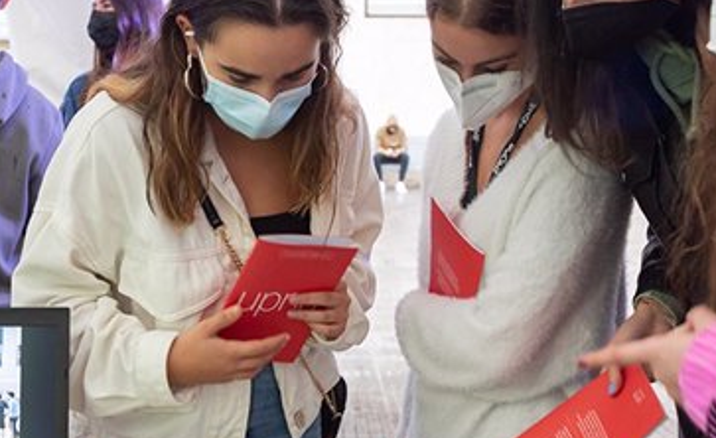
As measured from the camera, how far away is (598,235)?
1127 mm

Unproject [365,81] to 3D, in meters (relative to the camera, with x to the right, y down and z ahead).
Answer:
(0.09, -1.65, 10.77)

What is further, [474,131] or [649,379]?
[474,131]

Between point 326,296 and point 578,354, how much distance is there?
1.08ft

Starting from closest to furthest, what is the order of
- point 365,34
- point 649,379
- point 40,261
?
1. point 649,379
2. point 40,261
3. point 365,34

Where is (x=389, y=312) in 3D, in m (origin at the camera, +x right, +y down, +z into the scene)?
(0.18, 0.54, 5.06)

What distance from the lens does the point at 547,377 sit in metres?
1.12

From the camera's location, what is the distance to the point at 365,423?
3.41m

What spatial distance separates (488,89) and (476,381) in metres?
0.38

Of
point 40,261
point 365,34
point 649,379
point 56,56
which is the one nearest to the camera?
point 649,379

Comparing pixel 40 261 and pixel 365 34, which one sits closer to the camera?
pixel 40 261

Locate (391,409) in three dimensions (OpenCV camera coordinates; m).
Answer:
(0.13, 0.77, 3.56)

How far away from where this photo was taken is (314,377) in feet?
4.27

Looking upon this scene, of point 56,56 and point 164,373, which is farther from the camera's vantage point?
point 56,56

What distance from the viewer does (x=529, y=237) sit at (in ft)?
3.62

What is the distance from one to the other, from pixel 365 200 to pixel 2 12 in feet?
4.41

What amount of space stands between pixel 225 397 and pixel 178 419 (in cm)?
7

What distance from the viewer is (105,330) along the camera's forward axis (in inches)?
44.6

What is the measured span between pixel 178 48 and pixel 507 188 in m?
0.49

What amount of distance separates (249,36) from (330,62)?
0.59ft

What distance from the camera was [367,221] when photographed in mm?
1416

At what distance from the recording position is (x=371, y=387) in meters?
3.82

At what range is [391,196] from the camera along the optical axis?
10044 mm
